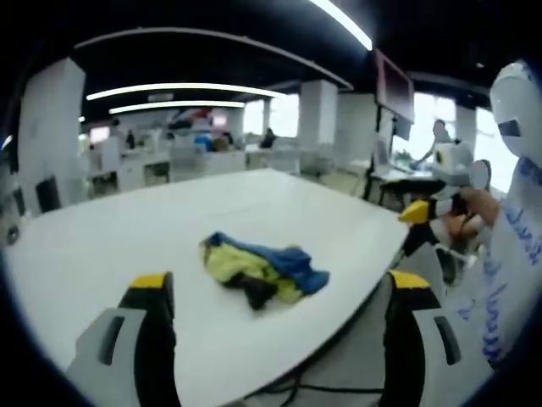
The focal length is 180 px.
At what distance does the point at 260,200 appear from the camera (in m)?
0.863

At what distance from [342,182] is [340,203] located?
3.446 metres

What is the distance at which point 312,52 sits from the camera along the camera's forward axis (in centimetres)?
276.8

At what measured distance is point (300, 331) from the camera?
10.50 inches

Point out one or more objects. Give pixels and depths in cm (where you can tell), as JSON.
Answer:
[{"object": "table", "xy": [102, 246]}, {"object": "crumpled garment", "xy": [261, 269], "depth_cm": 34.5}]

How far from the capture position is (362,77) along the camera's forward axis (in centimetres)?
357.2

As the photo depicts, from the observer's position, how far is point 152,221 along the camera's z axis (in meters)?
0.580

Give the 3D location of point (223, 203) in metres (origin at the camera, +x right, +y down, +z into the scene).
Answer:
(-0.251, 0.025, 0.795)

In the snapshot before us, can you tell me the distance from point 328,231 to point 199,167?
1.831 metres

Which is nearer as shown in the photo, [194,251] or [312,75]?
[194,251]

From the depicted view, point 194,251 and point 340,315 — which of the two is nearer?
point 340,315

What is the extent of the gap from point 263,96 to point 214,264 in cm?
671.7

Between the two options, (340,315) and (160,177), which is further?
(160,177)

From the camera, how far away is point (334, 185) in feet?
12.456

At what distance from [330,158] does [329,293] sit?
3705mm

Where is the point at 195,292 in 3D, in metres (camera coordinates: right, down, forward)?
(-0.184, 0.210, 0.329)

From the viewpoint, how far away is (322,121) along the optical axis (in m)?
4.267

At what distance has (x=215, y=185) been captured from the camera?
1039mm
